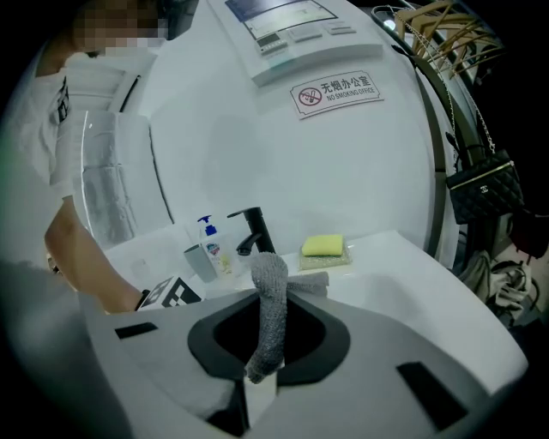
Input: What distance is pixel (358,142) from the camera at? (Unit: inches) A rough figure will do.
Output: 11 inches.
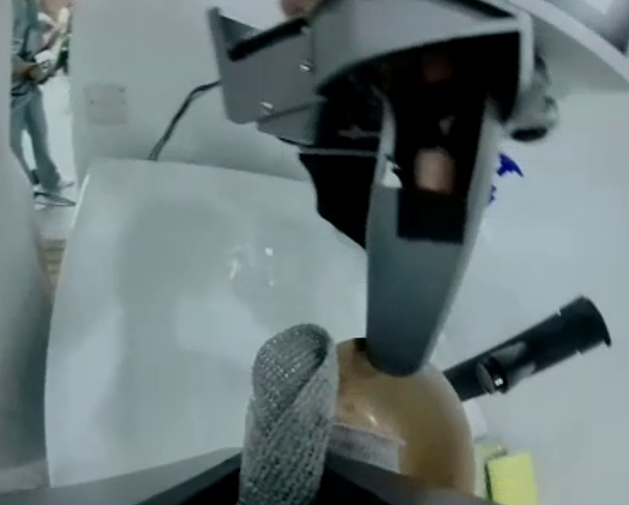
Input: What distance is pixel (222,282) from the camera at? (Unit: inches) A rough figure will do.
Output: 9 inches.
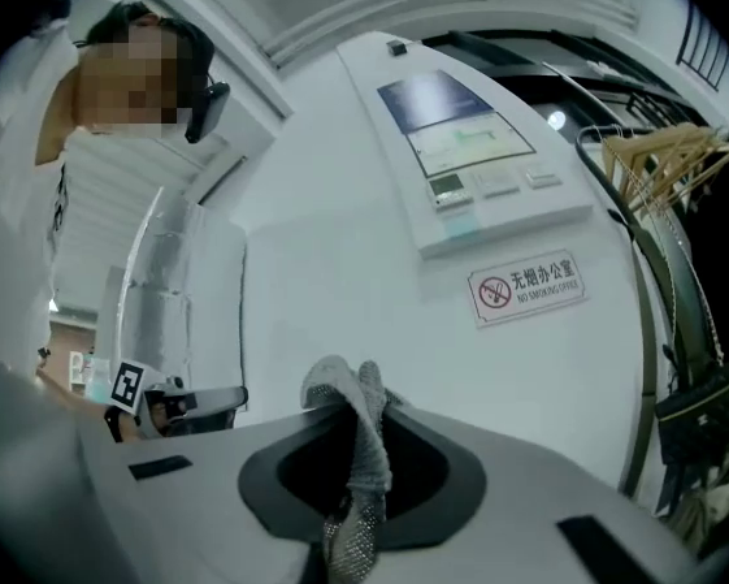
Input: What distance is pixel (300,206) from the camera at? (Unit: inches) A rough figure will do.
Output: 26 inches.
